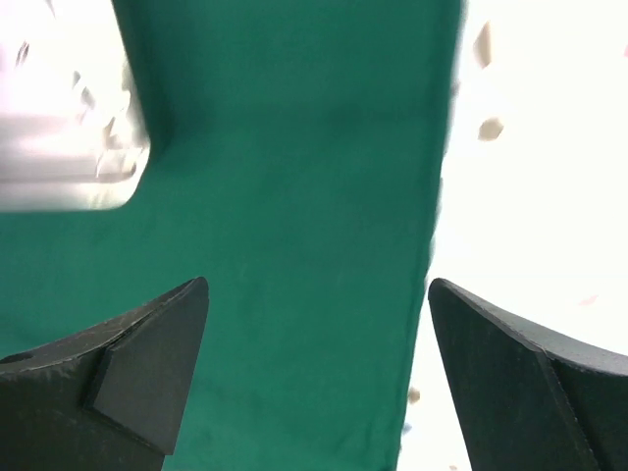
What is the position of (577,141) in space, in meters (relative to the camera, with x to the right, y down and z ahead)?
(0.143, -0.056, 0.214)

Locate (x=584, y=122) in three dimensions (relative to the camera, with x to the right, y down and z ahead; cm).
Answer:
(14.3, -6.5, 20.8)

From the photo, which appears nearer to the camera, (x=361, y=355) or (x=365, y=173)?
(x=365, y=173)

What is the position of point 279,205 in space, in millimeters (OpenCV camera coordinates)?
(-28, -23, 251)

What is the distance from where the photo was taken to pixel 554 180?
22.5 centimetres

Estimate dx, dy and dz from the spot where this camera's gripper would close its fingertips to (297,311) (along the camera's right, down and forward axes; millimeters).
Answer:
(-17, 35, 142)

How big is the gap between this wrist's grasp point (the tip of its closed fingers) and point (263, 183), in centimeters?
11.6

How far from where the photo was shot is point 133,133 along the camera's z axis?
235 millimetres

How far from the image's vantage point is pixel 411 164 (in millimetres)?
228

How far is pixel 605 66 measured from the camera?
194 mm

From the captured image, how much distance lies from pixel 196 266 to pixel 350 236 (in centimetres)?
11.6

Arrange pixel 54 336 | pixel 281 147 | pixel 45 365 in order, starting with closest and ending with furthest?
pixel 45 365 < pixel 281 147 < pixel 54 336

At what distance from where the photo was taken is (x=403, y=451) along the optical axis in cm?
36.5

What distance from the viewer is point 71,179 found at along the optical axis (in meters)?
0.255

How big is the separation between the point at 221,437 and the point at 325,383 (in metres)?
0.140

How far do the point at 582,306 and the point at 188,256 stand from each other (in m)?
0.280

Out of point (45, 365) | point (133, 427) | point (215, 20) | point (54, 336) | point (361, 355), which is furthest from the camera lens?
point (54, 336)

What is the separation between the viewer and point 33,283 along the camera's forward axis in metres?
0.308

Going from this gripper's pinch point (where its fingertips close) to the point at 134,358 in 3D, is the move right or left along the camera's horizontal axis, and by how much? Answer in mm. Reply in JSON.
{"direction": "left", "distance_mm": 43}

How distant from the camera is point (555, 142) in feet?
0.706

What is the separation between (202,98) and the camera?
223 mm

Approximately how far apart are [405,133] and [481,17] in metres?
0.066

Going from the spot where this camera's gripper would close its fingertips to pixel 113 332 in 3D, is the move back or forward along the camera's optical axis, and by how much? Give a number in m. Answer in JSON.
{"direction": "back", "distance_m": 0.058}

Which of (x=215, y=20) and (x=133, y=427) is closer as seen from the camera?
(x=133, y=427)

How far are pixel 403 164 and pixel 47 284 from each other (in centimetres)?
29.1

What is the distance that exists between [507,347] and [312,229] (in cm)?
17.9
